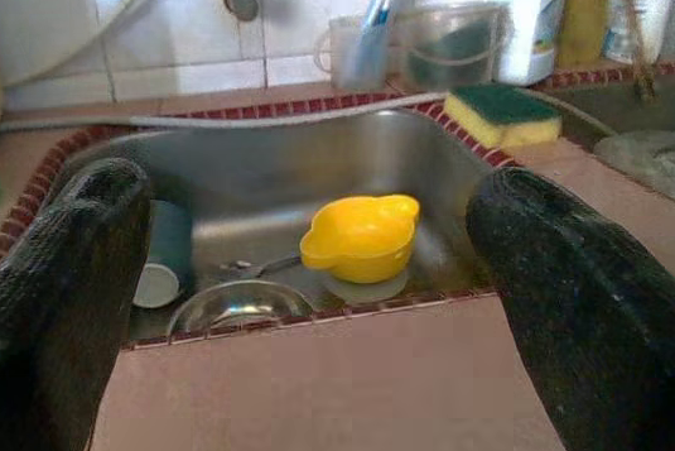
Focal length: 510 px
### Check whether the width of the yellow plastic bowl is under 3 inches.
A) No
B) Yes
A

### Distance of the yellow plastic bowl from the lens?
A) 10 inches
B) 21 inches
B

